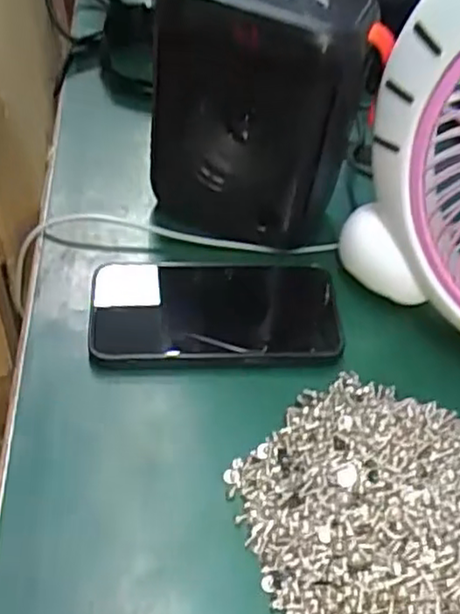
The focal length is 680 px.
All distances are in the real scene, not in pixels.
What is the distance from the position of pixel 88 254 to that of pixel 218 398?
0.427 ft

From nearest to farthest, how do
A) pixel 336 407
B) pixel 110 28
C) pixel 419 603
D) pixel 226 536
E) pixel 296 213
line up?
1. pixel 419 603
2. pixel 226 536
3. pixel 336 407
4. pixel 296 213
5. pixel 110 28

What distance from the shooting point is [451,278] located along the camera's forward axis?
37.2 cm

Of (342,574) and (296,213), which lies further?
(296,213)

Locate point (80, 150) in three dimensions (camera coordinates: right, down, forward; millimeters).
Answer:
(-110, -115, 513)

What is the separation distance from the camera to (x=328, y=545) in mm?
316

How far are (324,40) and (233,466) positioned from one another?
22.1 centimetres

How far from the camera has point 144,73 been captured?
1.646ft

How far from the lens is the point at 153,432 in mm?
356

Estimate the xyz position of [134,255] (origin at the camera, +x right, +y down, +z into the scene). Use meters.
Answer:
(-0.060, -0.032, 0.433)

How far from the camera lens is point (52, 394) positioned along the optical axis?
0.36 meters

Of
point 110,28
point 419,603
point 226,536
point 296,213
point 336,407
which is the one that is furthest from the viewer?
point 110,28

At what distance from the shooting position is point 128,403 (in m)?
0.36

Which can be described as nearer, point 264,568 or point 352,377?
point 264,568

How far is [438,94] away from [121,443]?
9.28 inches

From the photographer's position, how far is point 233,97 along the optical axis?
15.41 inches

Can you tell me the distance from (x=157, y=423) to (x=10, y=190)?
0.17 m

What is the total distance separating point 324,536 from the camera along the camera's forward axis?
1.044 ft

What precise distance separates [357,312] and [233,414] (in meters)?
0.13

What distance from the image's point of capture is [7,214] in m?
0.42

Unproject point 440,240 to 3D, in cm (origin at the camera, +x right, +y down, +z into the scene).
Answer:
(11.6, -3.7, 37.1)

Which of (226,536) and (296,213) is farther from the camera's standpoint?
(296,213)

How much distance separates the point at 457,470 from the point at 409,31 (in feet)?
0.75
